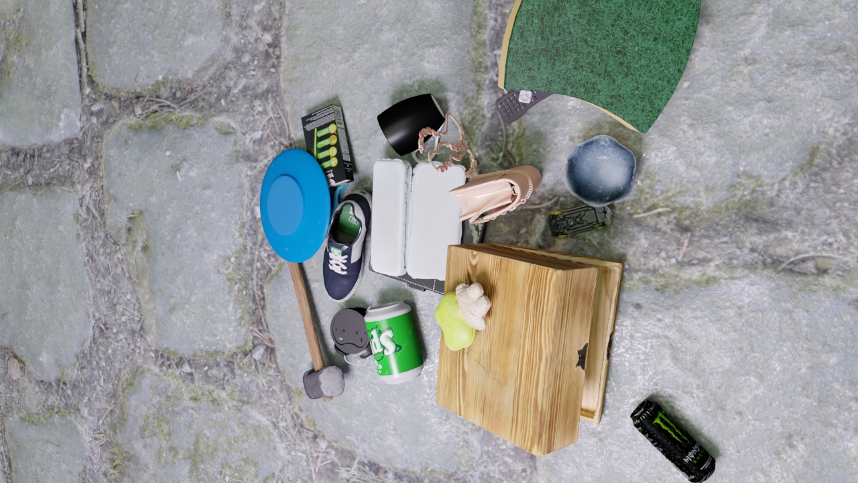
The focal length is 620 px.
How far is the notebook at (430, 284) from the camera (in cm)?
112.3
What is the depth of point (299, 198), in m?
1.191
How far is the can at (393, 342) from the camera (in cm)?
114.0
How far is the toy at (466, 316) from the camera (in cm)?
93.4
